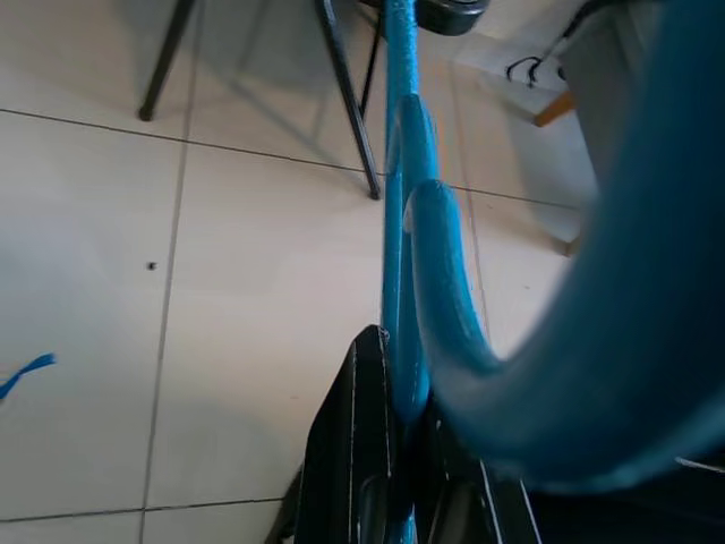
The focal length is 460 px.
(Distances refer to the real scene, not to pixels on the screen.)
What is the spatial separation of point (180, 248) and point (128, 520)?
0.411 m

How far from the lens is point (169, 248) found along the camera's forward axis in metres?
0.784

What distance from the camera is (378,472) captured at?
65 millimetres

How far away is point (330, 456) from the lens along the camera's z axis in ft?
0.218

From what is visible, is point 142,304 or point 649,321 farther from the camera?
point 142,304

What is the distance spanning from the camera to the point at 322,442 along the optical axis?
69mm

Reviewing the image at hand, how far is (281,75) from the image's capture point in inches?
37.72

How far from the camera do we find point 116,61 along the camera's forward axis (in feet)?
2.788

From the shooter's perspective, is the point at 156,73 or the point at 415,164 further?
the point at 156,73

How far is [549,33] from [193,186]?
85.9cm

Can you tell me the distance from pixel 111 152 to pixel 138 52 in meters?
0.214

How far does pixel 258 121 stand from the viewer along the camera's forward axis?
90.4 cm

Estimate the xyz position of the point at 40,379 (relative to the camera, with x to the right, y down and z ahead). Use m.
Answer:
(-0.472, 0.153, 0.665)

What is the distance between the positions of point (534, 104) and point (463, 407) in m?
1.279

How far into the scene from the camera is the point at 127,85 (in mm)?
844

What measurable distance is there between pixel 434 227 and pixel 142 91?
3.101 feet

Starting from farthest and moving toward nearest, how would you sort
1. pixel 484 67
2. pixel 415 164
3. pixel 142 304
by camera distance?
pixel 484 67, pixel 142 304, pixel 415 164

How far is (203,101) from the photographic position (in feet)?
2.887

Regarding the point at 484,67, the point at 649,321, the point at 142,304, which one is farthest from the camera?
the point at 484,67

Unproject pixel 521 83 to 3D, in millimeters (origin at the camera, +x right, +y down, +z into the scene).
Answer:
(387, -482, 1194)

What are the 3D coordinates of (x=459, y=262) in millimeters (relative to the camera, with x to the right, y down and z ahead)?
(13, -1, 69)

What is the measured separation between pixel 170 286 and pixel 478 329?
781 mm

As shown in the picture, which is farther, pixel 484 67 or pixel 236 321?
pixel 484 67
